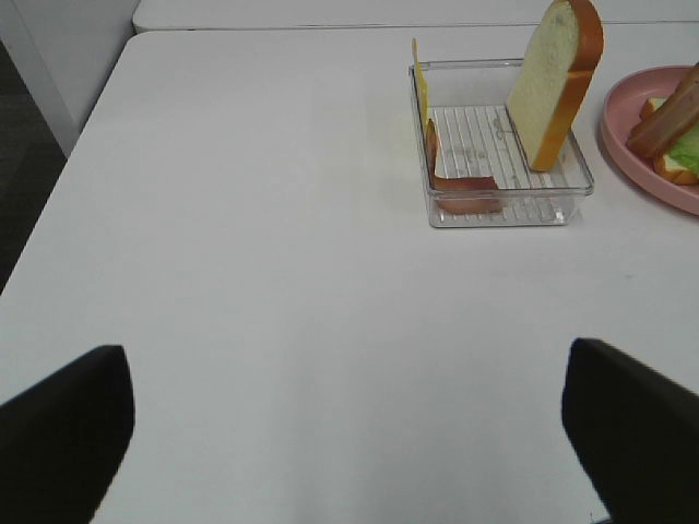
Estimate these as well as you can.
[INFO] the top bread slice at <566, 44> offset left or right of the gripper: 185 mm to the right
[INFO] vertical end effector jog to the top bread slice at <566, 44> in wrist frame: 63 mm up
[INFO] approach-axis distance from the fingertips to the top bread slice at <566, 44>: 369 mm
